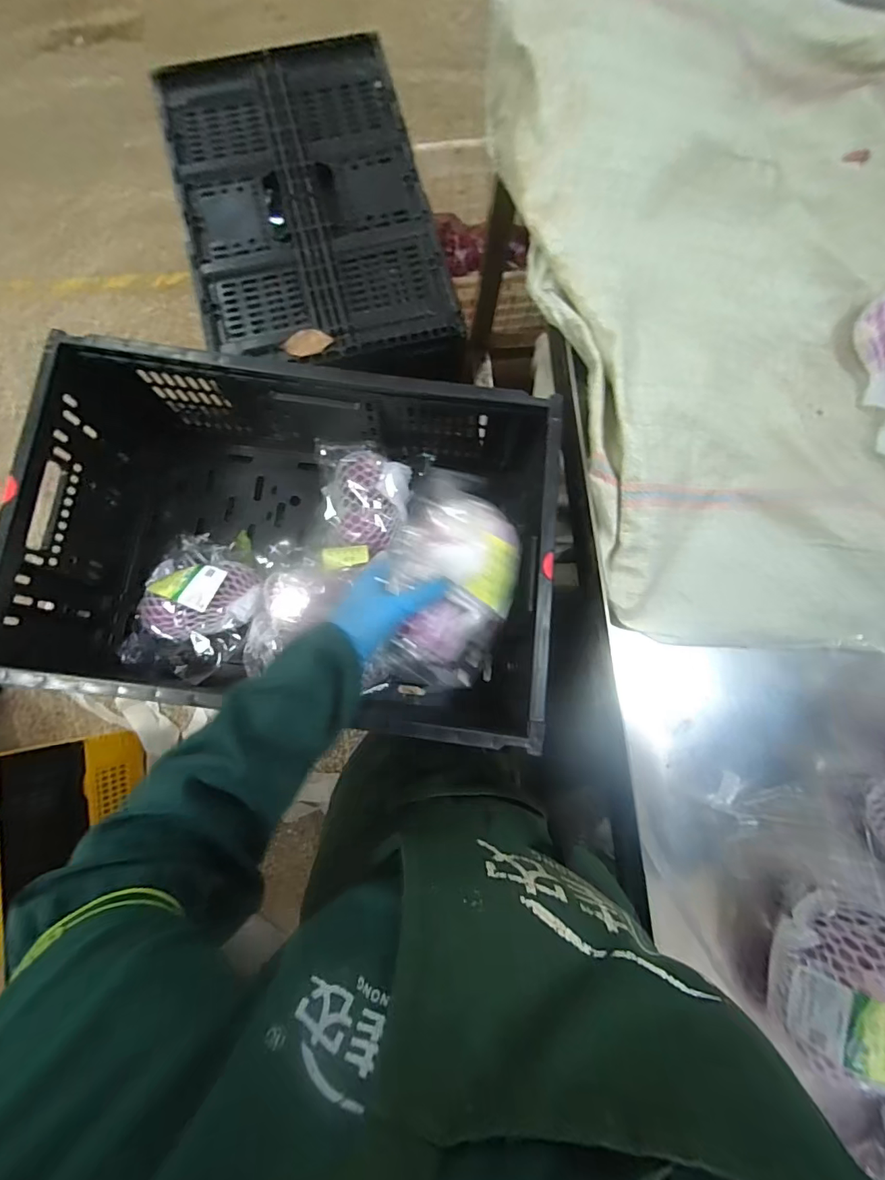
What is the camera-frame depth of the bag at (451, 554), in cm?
44.2
